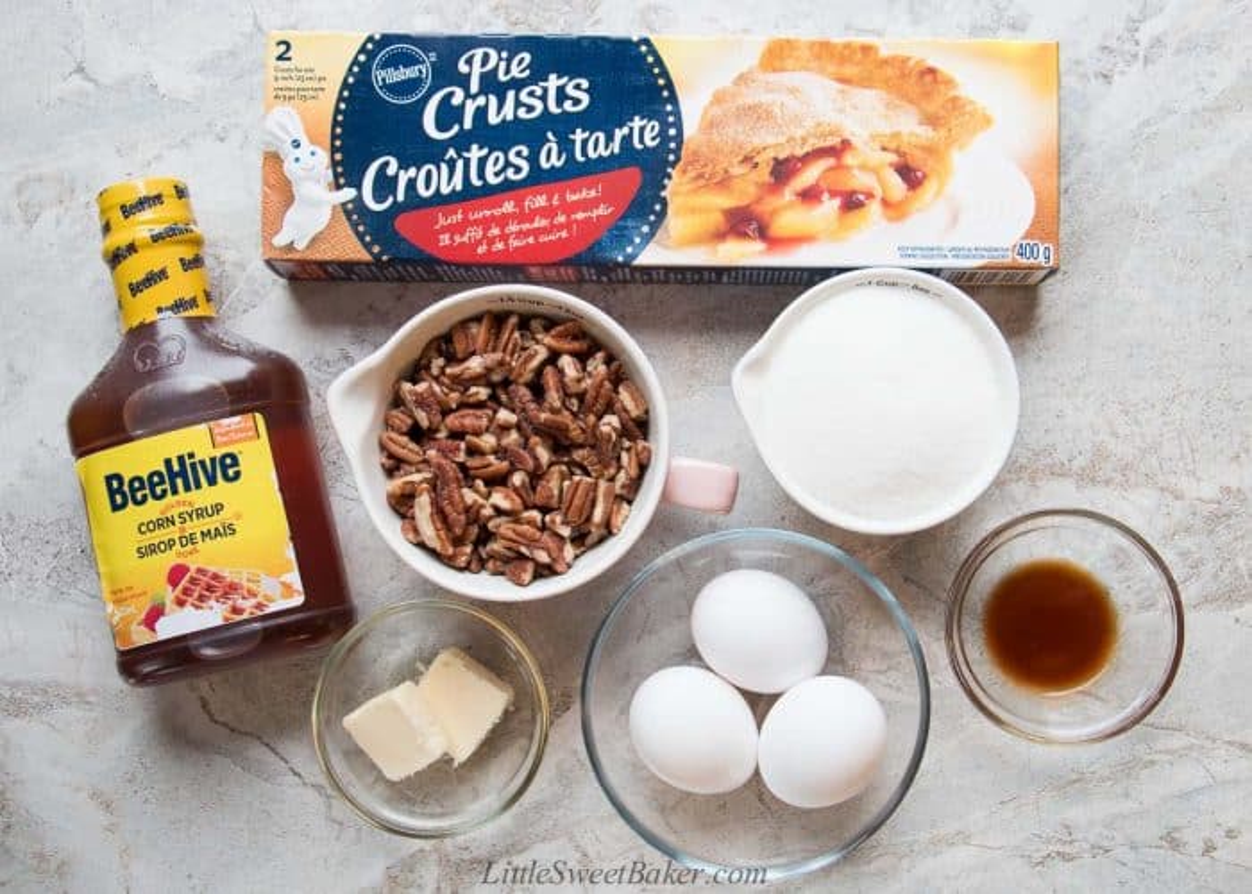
Guess the length of the pie crust box. (Unit: millimetres) -> 276 mm
Exceeds 230 mm in width: the bowl of granulated sugar at (x=882, y=401)? Return a boolean. -> false
Measure the width of the white bowl of pecans at (x=514, y=442) from the image. (Unit: millimetres) -> 106 mm
How wide is the white ceramic bowl at (x=397, y=360) from the gripper's point of view (millimetres)? -> 104 mm
Does the glass bowl of eggs at (x=757, y=705) measure less than 50 mm from side to side? Return a boolean. -> false
